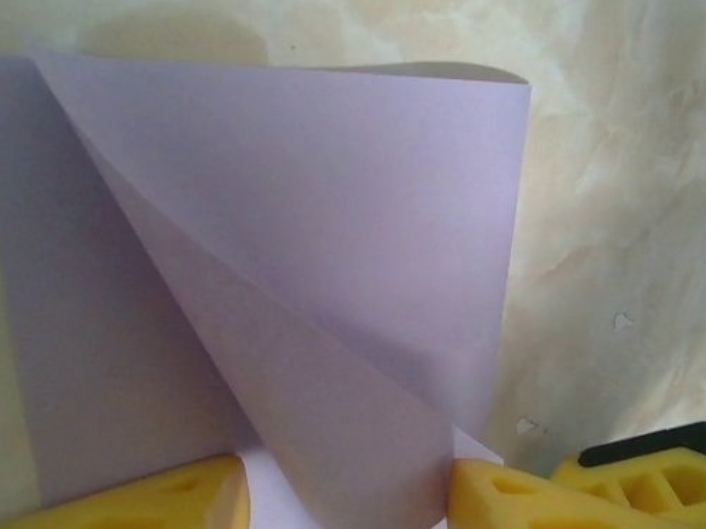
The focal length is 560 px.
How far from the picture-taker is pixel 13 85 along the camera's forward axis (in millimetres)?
58

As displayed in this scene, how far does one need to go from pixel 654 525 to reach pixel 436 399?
57 millimetres

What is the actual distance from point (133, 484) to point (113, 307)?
27 mm

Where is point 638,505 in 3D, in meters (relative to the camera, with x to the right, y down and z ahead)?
(0.071, 0.060, 0.138)

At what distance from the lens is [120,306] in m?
0.072

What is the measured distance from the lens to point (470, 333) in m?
0.124

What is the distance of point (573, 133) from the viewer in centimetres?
13.1

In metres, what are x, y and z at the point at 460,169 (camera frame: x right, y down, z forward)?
(0.020, -0.018, 0.107)

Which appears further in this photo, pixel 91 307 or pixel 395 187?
pixel 395 187

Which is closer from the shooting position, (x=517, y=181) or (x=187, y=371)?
(x=187, y=371)

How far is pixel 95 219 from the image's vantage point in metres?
0.067

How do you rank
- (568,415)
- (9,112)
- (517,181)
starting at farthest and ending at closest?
(568,415)
(517,181)
(9,112)

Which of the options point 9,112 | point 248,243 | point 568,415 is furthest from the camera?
point 568,415

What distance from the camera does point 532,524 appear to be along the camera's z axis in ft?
0.229

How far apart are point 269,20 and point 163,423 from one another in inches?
2.31

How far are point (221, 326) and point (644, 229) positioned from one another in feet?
0.475

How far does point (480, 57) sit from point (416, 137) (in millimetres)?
22

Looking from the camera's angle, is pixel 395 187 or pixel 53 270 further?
pixel 395 187

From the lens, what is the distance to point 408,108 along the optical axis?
3.70 inches

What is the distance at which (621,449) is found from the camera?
14.5 centimetres

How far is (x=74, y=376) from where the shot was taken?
0.070 m

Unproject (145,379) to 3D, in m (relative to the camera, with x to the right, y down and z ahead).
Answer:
(-0.029, 0.016, 0.077)

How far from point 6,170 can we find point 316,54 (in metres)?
0.044
